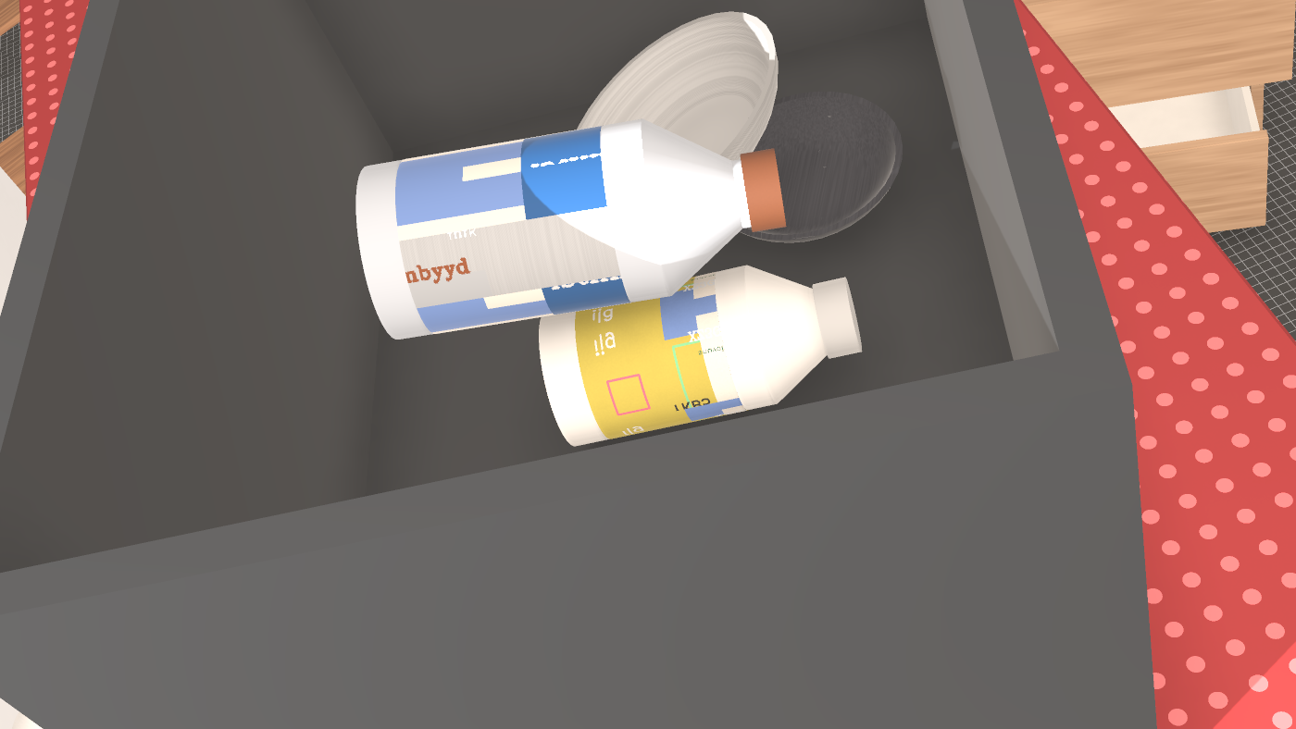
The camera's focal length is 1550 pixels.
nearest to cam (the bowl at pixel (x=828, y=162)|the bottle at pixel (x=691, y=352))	The bottle.
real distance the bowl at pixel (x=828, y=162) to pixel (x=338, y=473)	26 cm.
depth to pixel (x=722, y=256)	68 cm.
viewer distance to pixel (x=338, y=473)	64 cm.
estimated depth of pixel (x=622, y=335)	60 cm.
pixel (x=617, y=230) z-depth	56 cm.
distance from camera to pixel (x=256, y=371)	58 cm.
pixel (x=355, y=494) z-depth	65 cm.
